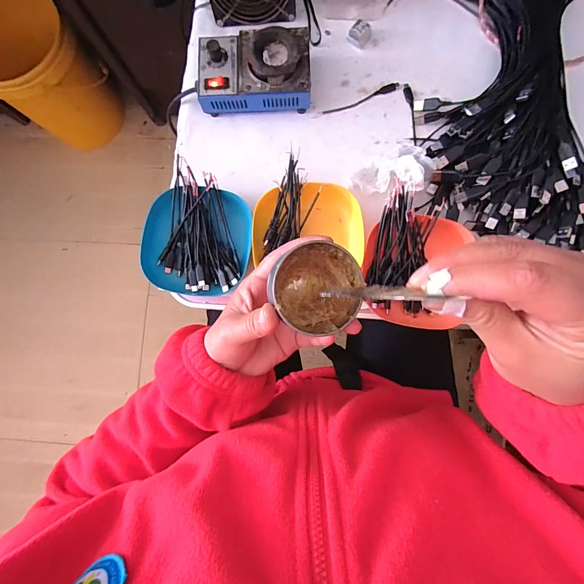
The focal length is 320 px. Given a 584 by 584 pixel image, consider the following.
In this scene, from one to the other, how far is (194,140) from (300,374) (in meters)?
0.37

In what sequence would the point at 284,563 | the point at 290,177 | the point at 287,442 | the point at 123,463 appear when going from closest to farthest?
the point at 284,563 < the point at 287,442 < the point at 123,463 < the point at 290,177

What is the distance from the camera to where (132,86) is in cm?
87.3

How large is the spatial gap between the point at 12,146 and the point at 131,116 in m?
0.41

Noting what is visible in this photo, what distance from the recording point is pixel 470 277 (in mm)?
151

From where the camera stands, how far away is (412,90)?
0.46 m

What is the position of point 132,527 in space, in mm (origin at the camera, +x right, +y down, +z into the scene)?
(-100, 148, 202)

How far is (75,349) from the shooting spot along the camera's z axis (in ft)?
3.22

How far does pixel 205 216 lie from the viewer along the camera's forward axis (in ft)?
1.40

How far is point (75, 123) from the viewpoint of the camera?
0.92m

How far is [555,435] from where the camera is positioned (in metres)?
0.19

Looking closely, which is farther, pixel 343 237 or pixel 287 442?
pixel 343 237

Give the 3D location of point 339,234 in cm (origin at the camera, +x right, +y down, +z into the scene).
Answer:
(6.4, -7.7, 43.4)

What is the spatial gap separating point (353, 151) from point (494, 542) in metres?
0.43

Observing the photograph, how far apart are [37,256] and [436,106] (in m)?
1.16

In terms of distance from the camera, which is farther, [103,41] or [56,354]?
[56,354]

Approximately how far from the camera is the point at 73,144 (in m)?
1.00

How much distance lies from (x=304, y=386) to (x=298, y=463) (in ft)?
0.66

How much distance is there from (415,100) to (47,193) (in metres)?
1.11

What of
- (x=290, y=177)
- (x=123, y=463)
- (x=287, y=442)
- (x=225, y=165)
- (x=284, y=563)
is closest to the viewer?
(x=284, y=563)

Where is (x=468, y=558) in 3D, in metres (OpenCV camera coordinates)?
(0.097, 0.146, 0.177)

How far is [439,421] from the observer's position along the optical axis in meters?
0.29
